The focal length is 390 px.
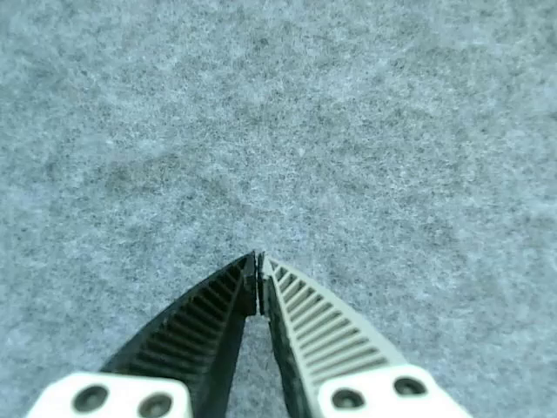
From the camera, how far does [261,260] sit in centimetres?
12.7

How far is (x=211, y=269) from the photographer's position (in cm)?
13.1

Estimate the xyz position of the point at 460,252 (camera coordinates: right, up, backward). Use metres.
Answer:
(0.061, -0.014, -0.132)

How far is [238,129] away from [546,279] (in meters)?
0.12

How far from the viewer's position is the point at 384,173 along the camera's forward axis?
133mm

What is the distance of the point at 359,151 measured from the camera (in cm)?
13.3

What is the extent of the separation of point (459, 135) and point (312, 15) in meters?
0.06

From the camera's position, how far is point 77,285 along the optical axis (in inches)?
5.14

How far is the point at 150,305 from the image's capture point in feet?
0.43

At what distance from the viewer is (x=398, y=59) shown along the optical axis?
13.5 centimetres

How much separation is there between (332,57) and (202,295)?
8.9 cm

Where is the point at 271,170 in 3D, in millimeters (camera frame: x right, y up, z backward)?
(-2, 13, -133)

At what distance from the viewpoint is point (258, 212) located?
132mm

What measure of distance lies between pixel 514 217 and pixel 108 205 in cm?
13.6

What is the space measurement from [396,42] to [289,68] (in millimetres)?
38

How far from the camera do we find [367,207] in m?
0.13

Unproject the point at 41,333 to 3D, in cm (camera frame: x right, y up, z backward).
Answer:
(-7.8, -4.1, -13.0)
